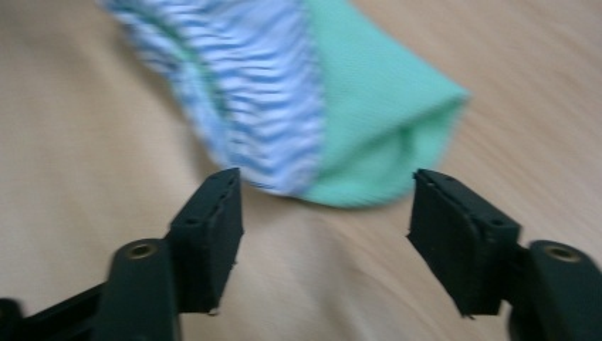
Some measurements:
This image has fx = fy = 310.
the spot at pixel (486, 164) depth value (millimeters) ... 179
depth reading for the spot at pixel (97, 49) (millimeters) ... 175
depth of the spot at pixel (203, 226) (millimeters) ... 67
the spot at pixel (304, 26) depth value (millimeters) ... 186
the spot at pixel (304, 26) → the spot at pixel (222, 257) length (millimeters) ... 155
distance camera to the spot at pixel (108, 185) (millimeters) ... 139
